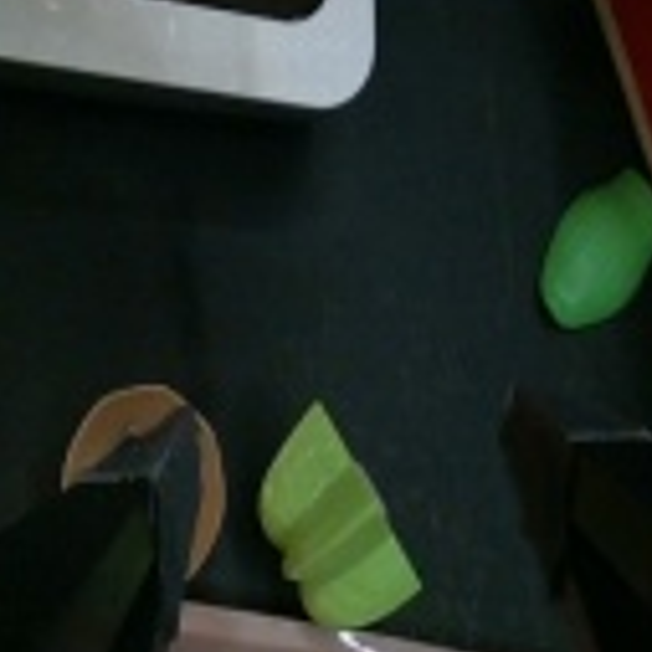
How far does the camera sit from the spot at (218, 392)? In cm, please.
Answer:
24.0 centimetres
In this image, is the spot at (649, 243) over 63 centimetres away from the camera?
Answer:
no
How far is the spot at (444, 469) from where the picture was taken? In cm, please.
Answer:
25.5 centimetres
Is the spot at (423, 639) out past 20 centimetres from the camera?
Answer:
yes
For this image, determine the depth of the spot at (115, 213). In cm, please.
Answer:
24.3 centimetres
